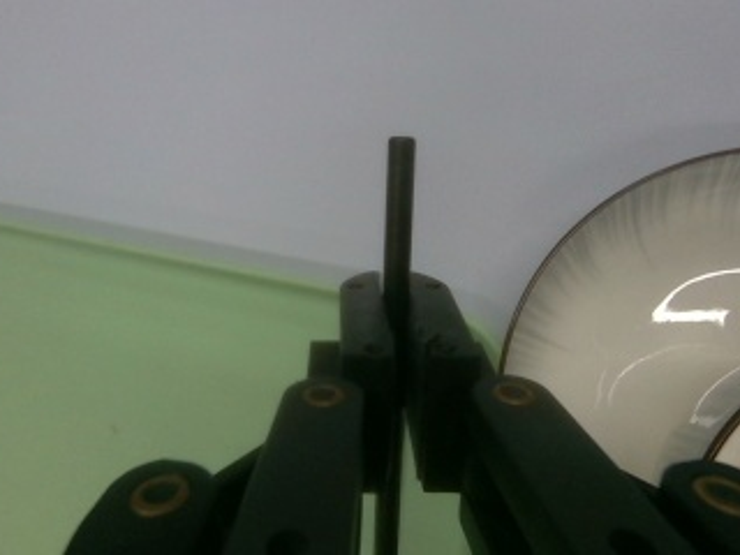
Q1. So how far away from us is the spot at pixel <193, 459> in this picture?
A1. ~8.5 in.

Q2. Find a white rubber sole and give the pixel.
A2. I don't see a white rubber sole.

